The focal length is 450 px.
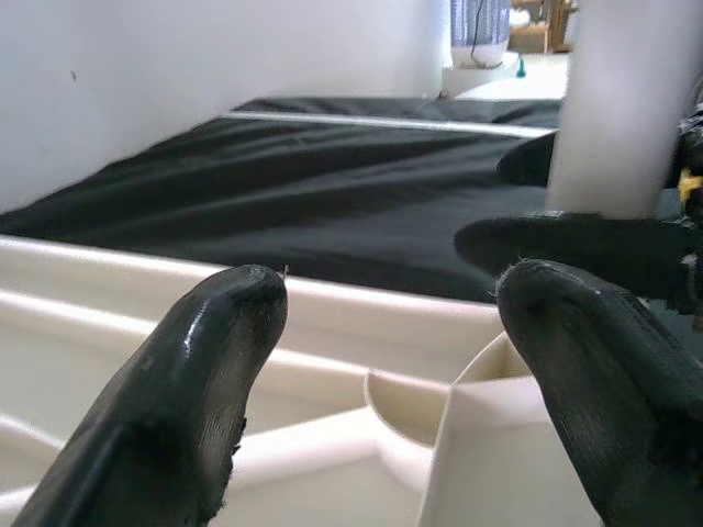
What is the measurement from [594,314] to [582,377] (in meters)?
0.01

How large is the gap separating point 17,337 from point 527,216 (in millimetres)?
295

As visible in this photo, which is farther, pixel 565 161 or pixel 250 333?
pixel 565 161

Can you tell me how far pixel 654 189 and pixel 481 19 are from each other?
113.8 centimetres

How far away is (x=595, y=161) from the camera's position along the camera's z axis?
148 millimetres

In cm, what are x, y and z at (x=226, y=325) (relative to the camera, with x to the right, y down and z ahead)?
(-2.0, 1.0, 7.0)

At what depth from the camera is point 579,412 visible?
71mm

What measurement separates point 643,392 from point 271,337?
6.4 cm

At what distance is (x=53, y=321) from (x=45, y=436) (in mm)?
89

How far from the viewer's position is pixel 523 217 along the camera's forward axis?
0.539 feet

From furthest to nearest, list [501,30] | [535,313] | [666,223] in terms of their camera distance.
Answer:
[501,30] > [666,223] > [535,313]

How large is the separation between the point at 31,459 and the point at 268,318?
183mm

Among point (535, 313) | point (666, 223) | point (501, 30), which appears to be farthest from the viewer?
point (501, 30)

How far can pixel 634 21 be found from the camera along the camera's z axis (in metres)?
0.12

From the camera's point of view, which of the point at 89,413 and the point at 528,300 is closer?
the point at 89,413

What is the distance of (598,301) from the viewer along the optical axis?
7.0 centimetres

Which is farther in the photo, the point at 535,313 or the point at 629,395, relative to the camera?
the point at 535,313

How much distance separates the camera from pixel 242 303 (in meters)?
0.08

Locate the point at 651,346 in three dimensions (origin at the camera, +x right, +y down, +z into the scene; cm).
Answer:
(4.1, 1.2, 6.1)

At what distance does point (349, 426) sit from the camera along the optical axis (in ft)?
0.56

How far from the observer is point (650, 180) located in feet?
0.48

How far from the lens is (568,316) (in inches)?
2.90

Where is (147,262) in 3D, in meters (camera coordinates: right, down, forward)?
(-0.129, 0.001, 0.276)
